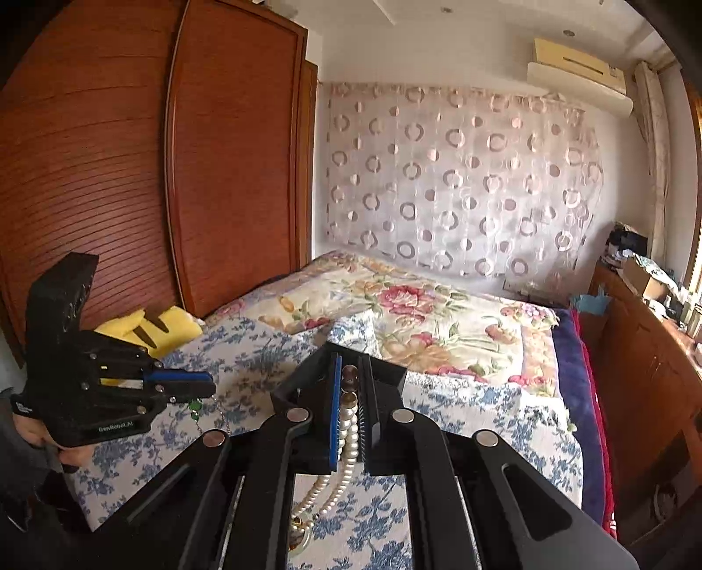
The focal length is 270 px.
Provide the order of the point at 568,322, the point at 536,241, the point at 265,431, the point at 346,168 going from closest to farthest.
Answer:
the point at 265,431, the point at 568,322, the point at 536,241, the point at 346,168

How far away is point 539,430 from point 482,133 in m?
1.973

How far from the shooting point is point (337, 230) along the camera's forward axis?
238.8 cm

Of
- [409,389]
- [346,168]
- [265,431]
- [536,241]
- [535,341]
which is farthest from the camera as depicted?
[346,168]

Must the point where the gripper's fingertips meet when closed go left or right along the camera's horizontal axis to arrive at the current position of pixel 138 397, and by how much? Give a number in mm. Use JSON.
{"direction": "left", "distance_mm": 146}

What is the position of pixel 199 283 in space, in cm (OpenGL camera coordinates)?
(-60.6, 5.2, -97.0)

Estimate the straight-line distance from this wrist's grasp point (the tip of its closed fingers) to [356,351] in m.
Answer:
0.244

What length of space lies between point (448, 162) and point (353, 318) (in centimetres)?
147.6

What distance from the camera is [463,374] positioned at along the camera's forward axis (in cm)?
78.5

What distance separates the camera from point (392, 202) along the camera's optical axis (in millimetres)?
2068

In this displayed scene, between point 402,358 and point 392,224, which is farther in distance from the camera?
point 392,224

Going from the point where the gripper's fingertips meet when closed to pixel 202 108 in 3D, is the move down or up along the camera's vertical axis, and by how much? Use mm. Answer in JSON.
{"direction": "up", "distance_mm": 733}

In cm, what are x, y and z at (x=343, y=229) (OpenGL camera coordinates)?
(-5.4, 59.3, -235.5)

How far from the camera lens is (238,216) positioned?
1.080 meters

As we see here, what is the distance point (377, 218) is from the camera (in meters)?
2.180

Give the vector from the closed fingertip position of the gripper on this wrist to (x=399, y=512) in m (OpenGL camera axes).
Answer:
(0.051, -0.189, -0.082)

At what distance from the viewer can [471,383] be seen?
0.720 metres

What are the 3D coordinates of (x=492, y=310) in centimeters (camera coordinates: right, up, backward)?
(68.6, -6.9, -116.8)

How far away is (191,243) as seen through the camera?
89.2 cm

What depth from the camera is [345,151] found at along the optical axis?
6.737 feet

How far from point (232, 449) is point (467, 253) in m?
2.137

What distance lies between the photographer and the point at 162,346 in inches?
23.42

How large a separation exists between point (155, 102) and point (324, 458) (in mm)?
1078

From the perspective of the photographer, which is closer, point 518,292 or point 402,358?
point 402,358

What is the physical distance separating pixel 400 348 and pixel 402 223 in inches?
56.70

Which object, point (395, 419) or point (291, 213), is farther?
point (291, 213)

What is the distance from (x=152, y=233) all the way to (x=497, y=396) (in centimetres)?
119.1
